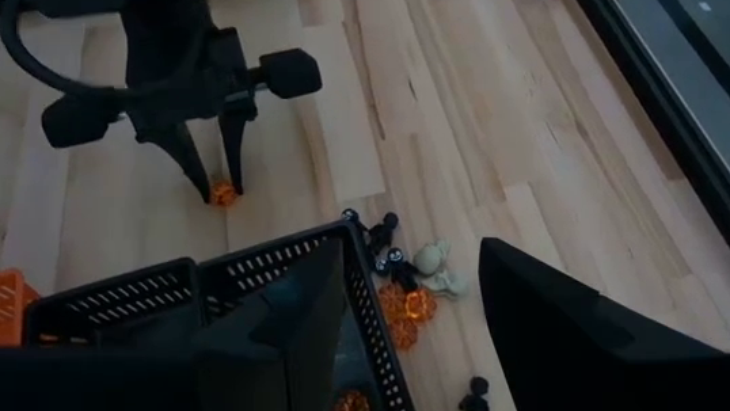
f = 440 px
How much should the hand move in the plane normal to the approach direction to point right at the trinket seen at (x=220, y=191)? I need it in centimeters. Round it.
14 cm left, 8 cm down
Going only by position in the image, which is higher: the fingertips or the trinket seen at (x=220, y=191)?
the trinket seen at (x=220, y=191)
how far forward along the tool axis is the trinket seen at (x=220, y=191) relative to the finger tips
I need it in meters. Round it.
0.25 m
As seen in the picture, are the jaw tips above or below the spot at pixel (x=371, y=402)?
above
